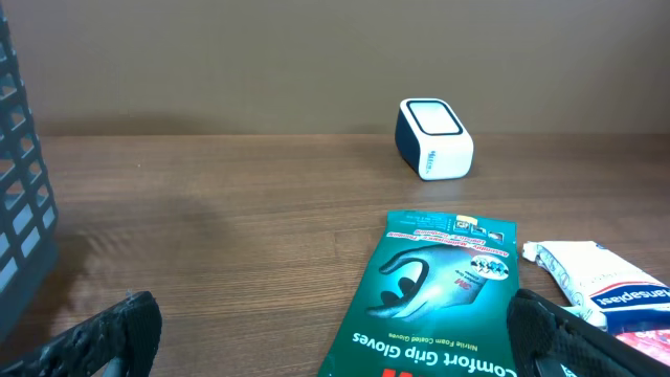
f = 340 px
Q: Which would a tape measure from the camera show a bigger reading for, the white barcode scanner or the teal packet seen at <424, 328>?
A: The white barcode scanner
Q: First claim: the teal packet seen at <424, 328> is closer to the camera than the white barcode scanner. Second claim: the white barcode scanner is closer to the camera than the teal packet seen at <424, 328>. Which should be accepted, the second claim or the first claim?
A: The first claim
